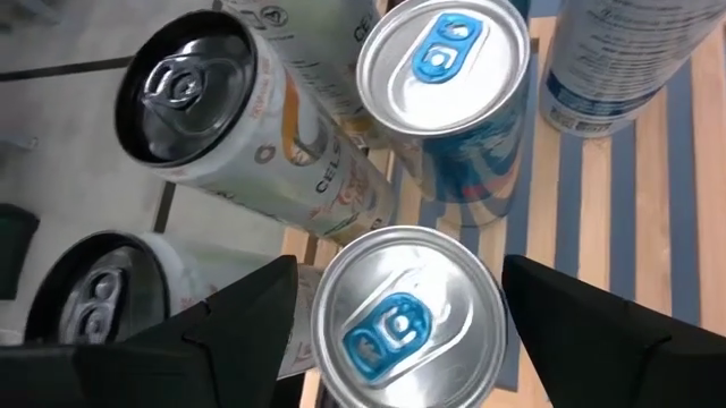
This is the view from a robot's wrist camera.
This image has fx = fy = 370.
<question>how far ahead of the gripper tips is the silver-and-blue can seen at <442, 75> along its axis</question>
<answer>1.6 centimeters forward.</answer>
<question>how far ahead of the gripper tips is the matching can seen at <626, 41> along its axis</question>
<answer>5.3 centimeters forward.</answer>
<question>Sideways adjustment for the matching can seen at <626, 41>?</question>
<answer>Close to 8.7 centimeters right.</answer>
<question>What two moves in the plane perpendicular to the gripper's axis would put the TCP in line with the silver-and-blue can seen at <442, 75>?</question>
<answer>Move 1.2 centimeters right and 5.5 centimeters up.</answer>
